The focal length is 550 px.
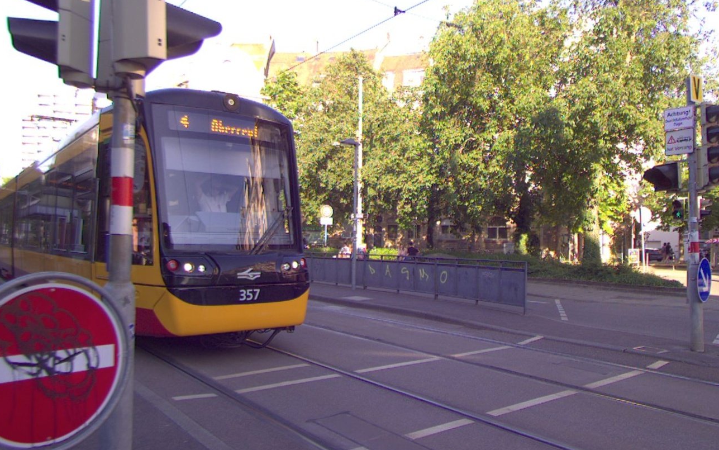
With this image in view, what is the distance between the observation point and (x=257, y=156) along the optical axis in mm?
7717

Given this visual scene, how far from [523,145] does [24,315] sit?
15.9 m

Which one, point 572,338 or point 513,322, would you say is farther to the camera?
point 513,322

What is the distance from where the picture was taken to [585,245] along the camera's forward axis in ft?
65.3

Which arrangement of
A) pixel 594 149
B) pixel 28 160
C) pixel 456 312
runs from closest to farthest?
pixel 456 312 → pixel 28 160 → pixel 594 149

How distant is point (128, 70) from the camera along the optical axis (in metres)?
3.00

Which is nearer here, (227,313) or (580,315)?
(227,313)

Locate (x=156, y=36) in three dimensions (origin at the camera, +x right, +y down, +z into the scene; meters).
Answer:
(-0.95, -0.85, 2.67)

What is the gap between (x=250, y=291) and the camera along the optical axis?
22.3 feet

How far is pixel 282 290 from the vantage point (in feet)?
23.5

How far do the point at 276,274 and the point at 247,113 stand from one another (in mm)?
2160

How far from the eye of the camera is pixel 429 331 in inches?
341

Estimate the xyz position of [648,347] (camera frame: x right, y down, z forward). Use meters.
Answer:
(3.91, 1.59, 7.19)

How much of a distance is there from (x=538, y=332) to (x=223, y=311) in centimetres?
470

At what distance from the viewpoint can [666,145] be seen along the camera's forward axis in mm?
7728

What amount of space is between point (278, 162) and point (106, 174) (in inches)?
218

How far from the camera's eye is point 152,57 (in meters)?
2.77

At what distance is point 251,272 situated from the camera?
23.2 feet

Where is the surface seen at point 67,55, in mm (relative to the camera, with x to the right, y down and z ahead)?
(-1393, -779, 2744)

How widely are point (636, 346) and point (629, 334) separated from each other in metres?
0.82

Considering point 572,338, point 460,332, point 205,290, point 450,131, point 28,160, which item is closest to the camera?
point 205,290

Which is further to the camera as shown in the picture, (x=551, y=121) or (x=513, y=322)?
(x=551, y=121)

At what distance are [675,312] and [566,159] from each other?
35.4 ft
